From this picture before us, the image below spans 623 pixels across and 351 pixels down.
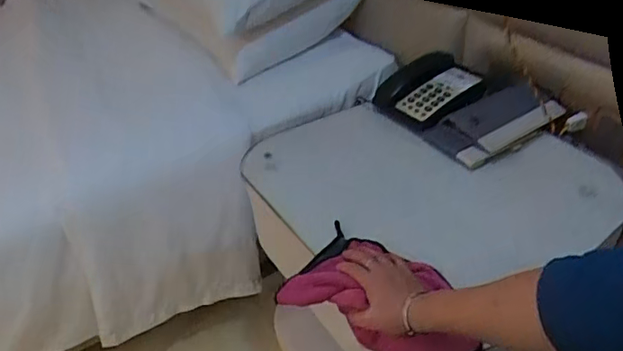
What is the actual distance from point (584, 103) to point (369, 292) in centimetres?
66.2

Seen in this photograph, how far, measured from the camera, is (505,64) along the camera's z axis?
1178 millimetres

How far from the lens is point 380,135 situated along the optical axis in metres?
1.18

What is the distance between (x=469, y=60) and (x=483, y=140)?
0.31 m

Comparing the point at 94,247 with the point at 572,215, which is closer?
the point at 572,215

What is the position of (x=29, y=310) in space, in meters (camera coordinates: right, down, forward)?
(-0.621, 0.296, 1.140)

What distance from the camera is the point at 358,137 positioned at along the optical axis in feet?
3.81

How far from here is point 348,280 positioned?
2.413ft

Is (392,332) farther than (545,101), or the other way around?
(545,101)

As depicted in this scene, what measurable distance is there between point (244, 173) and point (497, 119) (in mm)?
519

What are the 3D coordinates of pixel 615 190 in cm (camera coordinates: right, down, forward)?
(59.4, 2.9, 101.3)

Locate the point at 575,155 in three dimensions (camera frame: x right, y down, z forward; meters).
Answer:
(0.524, -0.040, 1.027)

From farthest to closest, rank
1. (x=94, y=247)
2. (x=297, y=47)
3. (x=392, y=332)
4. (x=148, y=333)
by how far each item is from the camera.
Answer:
(x=297, y=47)
(x=148, y=333)
(x=94, y=247)
(x=392, y=332)

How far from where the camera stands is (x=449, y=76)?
3.837 ft

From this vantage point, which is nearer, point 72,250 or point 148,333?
point 72,250

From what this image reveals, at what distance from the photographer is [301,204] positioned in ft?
3.61

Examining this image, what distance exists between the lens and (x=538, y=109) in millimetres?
1046

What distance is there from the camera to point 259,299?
1.42 m

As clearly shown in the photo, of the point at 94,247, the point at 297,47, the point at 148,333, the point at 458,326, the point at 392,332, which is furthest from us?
the point at 297,47

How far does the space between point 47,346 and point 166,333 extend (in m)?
0.27

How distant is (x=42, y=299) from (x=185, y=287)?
316 mm

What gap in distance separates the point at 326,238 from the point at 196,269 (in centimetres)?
34.4

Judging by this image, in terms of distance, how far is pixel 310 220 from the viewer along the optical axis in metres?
1.13
